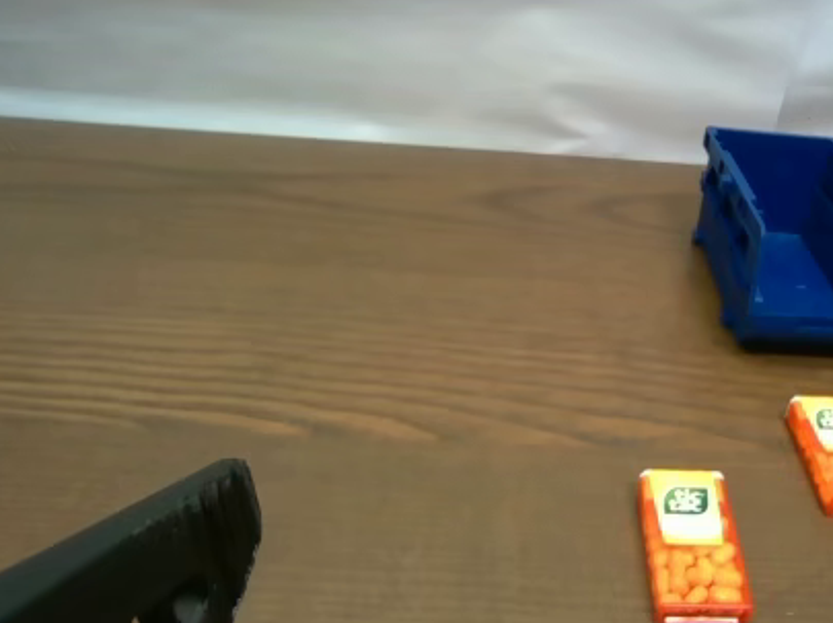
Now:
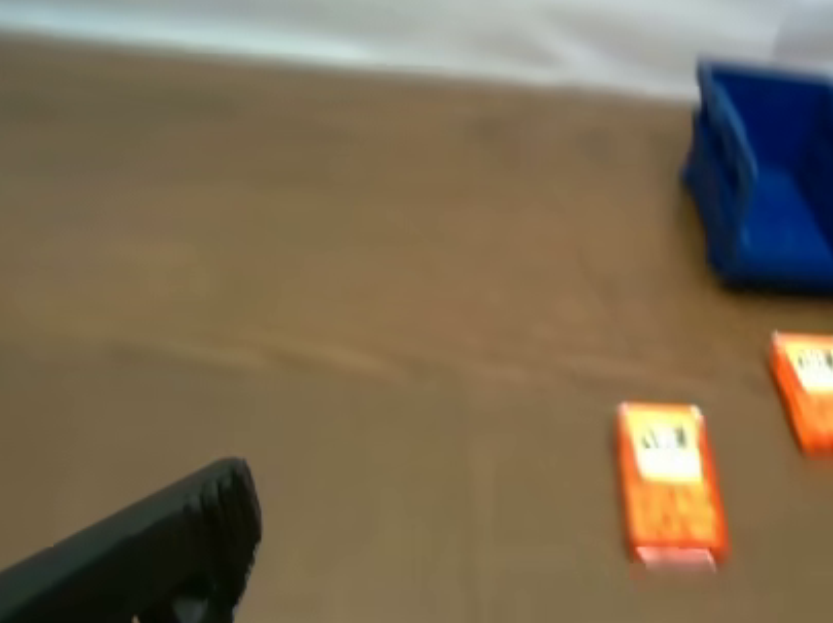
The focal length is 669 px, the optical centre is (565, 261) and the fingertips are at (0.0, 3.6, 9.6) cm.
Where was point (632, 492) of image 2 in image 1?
[656, 556]
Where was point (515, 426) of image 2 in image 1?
[537, 493]
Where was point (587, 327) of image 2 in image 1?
[605, 392]
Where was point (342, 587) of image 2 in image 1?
out of view
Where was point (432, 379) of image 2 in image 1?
[454, 446]
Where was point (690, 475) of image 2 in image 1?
[712, 538]
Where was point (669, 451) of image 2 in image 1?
[691, 514]
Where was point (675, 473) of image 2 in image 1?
[698, 537]
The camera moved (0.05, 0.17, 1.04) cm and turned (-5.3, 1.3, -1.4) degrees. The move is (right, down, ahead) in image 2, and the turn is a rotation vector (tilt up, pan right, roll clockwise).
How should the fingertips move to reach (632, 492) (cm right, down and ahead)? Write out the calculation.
In image 1: (656, 556)
Lens distortion: small
Without the rotation = (656, 556) rotated by (5.3, -1.3, 1.4) degrees = (631, 486)
Parallax in y = 486 - 492 = -6 px, too small to triangulate
Depth by eye ~ 26.8 cm
Right of the camera = (x - centre x) * depth / focal length = (632 - 565) * 26.8 / 669 = 2.7 cm
Down from the camera = (y - centre y) * depth / focal length = (492 - 261) * 26.8 / 669 = 9.3 cm
Offset = (right, down, depth) - fingertips = (2.7, 9.3, 26.8) - (0.0, 3.6, 9.6) = (2.7, 5.7, 17.2) cm
Between the fingers? no
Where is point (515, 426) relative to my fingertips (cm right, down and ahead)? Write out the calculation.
In image 1: (537, 493)
Lens distortion: small
Without the rotation = (537, 493) rotated by (5.3, -1.3, 1.4) degrees = (518, 425)
Parallax in x = 518 - 515 = 3 px, too small to triangulate
Depth by eye ~ 30.0 cm
Right of the camera = (x - centre x) * depth / focal length = (515 - 565) * 30.0 / 669 = -2.2 cm
Down from the camera = (y - centre y) * depth / focal length = (426 - 261) * 30.0 / 669 = 7.4 cm
Offset = (right, down, depth) - fingertips = (-2.2, 7.4, 30.0) - (0.0, 3.6, 9.6) = (-2.2, 3.8, 20.4) cm
Between the fingers? no
